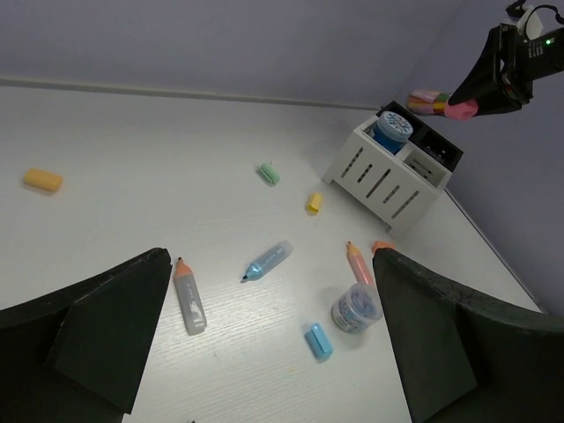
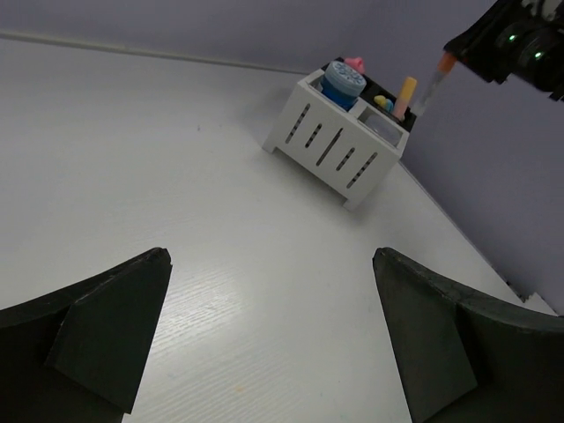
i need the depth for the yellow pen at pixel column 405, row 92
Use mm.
622 mm
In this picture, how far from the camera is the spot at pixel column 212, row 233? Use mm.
424 mm
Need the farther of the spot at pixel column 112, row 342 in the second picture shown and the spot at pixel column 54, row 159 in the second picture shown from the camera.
The spot at pixel column 54, row 159 in the second picture shown
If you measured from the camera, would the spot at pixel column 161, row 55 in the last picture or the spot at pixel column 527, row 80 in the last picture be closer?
The spot at pixel column 527, row 80 in the last picture
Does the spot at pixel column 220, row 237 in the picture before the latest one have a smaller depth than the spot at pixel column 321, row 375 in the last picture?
No
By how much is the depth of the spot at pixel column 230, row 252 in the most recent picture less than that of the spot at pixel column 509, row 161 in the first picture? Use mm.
358 mm
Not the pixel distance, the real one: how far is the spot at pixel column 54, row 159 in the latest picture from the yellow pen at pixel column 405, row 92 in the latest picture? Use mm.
558 mm
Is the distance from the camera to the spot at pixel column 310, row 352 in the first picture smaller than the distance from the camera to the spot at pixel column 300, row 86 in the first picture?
Yes
